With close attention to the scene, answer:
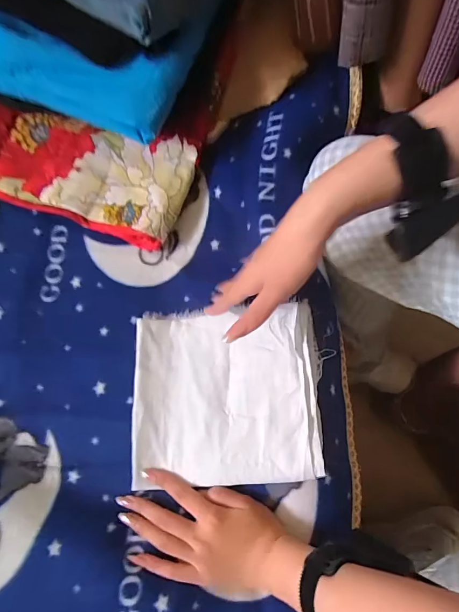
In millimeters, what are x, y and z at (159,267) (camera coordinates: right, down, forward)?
(-80, -42, 493)

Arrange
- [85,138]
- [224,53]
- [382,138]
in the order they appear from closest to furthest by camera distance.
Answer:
[382,138], [224,53], [85,138]

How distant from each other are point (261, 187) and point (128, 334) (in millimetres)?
235

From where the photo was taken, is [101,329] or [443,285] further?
[101,329]

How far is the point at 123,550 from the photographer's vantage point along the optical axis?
13.99 inches

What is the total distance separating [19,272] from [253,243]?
0.28 m

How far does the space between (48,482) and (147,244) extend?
284mm

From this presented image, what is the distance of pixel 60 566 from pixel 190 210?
0.41 meters

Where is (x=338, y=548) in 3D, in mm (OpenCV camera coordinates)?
(94, 212, 292)

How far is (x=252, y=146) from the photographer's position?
501 mm

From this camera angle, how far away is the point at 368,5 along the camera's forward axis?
425 mm

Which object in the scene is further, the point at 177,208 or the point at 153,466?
the point at 177,208

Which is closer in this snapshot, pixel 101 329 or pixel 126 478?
pixel 126 478

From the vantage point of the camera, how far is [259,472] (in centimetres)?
36.4

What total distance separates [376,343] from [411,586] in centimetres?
46.3

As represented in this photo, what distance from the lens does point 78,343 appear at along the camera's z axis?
470mm

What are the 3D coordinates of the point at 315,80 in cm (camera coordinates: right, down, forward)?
(11.6, -28.1, 51.8)

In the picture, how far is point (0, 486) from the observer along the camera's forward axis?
0.39 m

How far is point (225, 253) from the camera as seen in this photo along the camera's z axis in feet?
1.61

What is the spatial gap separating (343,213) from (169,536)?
336mm

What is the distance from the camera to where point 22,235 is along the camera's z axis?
531 millimetres

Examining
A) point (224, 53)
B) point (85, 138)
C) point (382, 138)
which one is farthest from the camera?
point (85, 138)

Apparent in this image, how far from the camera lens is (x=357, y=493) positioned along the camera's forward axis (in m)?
0.39
